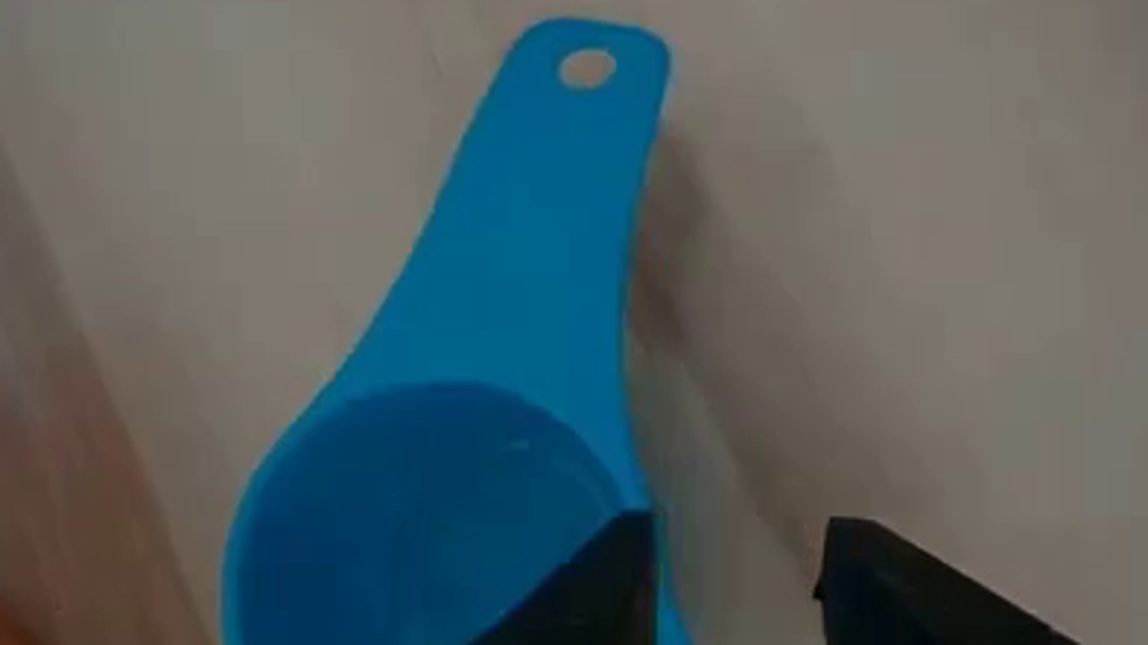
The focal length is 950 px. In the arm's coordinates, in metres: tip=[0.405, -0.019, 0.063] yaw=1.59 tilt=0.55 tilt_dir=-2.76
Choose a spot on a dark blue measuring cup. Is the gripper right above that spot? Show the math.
Dark blue measuring cup: at (451, 471)
Where the gripper would land: (807, 559)
Offset right in the picture ≈ -0.060 m
Offset up in the picture ≈ 0.016 m
Picture right, in the arm's axes = (cos(yaw), sin(yaw)) = (cos(1.59), sin(1.59)) = (-0.019, 1.000)
Picture up, in the arm's axes = (-sin(yaw), cos(yaw)) = (-1.000, -0.019)
Move = offset right · picture right + offset up · picture up = -0.060 · (-0.019, 1.000) + 0.016 · (-1.000, -0.019) = (-0.015, -0.060) m
Target = tip + move = (0.405, -0.019) + (-0.015, -0.060) = (0.390, -0.079) m
Length of the move = √((-0.015)² + (-0.060)²) = 0.062 m
Lined up (within 0.02 m)? 0.062 ≥ 0.02, so no
